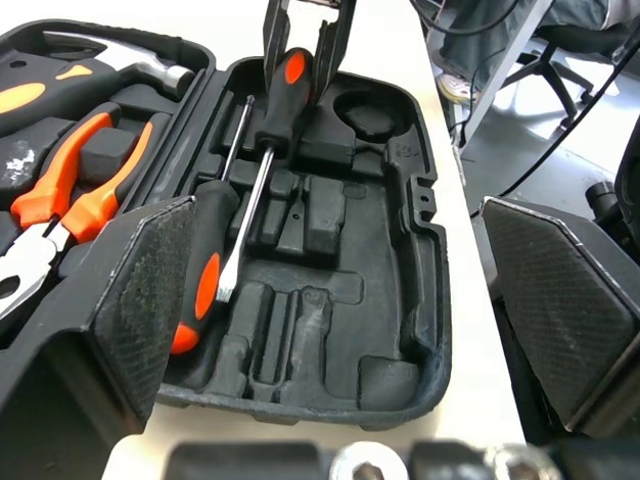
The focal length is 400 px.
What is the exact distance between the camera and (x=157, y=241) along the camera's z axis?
2.92 inches

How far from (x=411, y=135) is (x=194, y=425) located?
21.5 cm

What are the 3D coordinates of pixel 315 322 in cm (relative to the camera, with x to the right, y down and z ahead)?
(-0.2, 3.8, 18.5)

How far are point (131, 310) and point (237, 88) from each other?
0.800 ft

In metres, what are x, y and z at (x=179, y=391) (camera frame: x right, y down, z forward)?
(-0.051, 0.054, 0.143)

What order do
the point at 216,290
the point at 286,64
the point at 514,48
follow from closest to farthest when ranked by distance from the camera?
the point at 216,290 < the point at 286,64 < the point at 514,48

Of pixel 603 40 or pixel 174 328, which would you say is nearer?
pixel 174 328

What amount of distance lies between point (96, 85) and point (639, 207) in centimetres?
49.2

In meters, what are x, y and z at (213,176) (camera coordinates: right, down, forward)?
(-0.059, -0.035, 0.219)

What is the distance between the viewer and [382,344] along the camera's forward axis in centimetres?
18.8

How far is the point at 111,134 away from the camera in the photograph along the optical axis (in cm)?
22.6

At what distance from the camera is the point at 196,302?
170 millimetres

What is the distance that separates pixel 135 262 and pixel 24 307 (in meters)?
0.13

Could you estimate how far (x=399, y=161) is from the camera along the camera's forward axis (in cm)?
25.1

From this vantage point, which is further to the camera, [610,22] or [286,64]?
[610,22]

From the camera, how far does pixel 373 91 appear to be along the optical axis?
292mm

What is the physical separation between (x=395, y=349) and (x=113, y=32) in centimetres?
27.7

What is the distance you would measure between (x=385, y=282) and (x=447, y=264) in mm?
34

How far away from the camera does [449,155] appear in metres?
0.34

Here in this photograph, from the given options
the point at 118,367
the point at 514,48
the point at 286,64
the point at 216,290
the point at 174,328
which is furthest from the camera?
the point at 514,48

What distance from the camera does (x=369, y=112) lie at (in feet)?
0.96

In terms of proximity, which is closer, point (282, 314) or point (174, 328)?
point (174, 328)

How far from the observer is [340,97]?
11.26 inches
